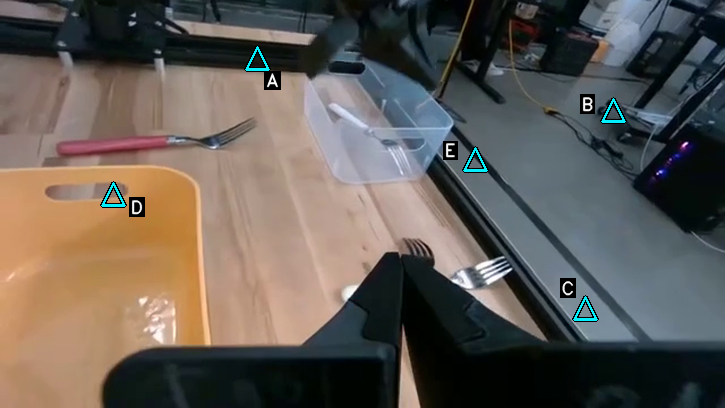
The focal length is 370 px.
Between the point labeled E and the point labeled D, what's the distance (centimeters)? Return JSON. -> {"answer_cm": 227}
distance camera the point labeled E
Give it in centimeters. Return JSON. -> {"answer_cm": 235}
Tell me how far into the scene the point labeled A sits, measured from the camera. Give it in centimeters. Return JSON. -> {"answer_cm": 60}
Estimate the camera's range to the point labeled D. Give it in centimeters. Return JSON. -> {"answer_cm": 27}
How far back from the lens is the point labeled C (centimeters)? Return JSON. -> {"answer_cm": 160}
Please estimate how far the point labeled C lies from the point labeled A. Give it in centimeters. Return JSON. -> {"answer_cm": 166}
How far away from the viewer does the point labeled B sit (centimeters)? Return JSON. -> {"answer_cm": 364}
